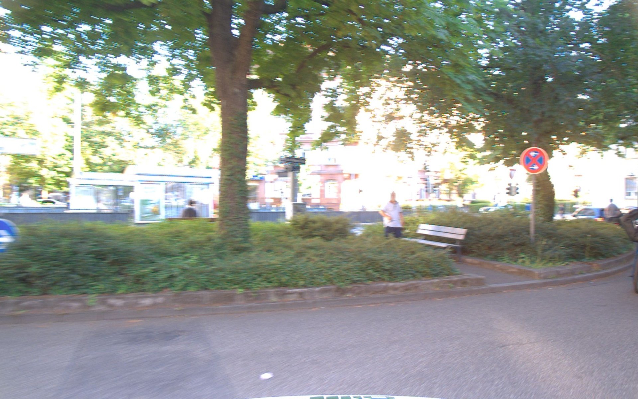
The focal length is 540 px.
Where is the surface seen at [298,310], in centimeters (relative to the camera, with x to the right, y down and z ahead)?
(-37, 159, 789)

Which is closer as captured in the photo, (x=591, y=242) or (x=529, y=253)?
(x=529, y=253)

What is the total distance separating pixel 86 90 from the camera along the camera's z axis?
1450 cm

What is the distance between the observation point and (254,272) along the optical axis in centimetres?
842

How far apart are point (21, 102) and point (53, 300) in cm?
3609

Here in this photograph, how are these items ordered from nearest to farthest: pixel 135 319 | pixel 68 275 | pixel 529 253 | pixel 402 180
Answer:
pixel 135 319 < pixel 68 275 < pixel 529 253 < pixel 402 180

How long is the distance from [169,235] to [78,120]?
34.3 metres

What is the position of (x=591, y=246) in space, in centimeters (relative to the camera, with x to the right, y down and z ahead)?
(658, 117, 1323)

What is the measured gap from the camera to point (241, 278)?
8.24 metres

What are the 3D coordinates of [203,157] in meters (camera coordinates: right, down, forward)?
(-10.54, -3.23, 46.76)

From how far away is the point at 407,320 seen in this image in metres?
7.18

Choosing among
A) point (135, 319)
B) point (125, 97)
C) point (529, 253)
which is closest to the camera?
point (135, 319)

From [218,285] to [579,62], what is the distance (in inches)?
461

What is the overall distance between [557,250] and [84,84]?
41.3ft

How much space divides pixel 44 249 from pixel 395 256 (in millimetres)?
5626

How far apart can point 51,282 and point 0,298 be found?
630mm

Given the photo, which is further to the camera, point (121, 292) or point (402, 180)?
point (402, 180)

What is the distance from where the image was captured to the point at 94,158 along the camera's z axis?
4198cm

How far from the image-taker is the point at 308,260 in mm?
9446

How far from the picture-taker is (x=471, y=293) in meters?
9.48

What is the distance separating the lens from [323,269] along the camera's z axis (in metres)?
8.92

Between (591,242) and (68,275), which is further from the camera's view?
(591,242)

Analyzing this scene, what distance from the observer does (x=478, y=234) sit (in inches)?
532
